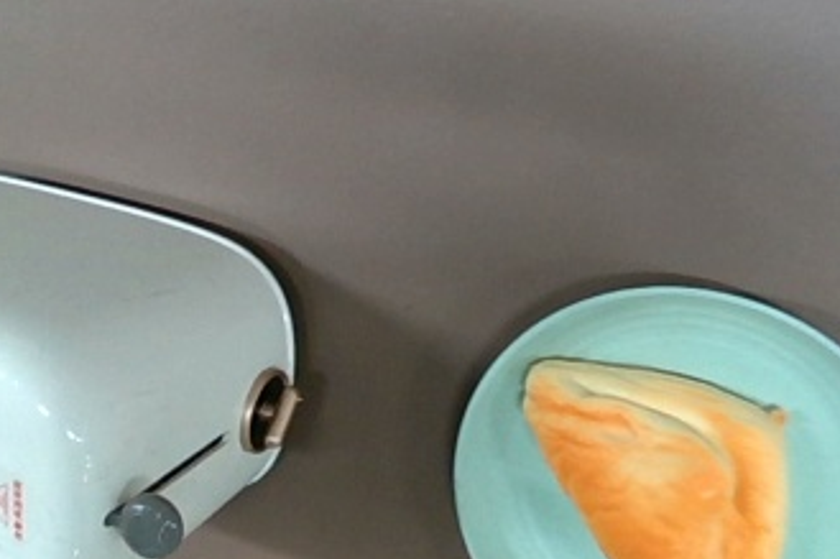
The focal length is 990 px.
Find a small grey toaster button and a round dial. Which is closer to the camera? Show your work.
Small grey toaster button: pixel (146, 524), depth: about 34.6 cm
Round dial: pixel (266, 409), depth: about 44.6 cm
Compare the depths: 34.6 < 44.6
Answer: small grey toaster button
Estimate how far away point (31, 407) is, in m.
0.336
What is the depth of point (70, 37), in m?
0.487
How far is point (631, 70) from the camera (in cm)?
40.3
